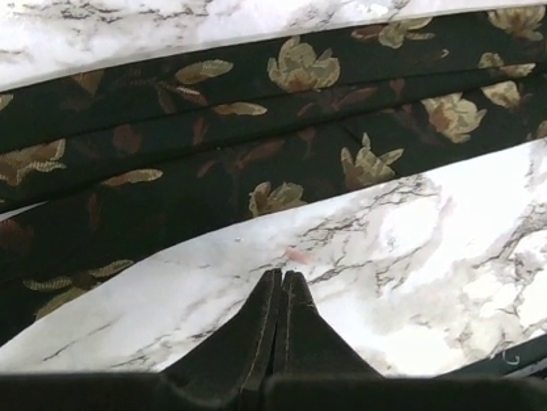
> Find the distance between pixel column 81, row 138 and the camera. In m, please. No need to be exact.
0.17 meters
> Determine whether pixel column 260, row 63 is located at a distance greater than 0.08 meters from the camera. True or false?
True
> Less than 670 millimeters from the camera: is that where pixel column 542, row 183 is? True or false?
True
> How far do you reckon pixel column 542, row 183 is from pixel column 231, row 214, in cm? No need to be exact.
18 centimeters
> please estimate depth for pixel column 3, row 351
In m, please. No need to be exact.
0.19 meters
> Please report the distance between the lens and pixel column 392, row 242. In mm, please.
242 millimeters
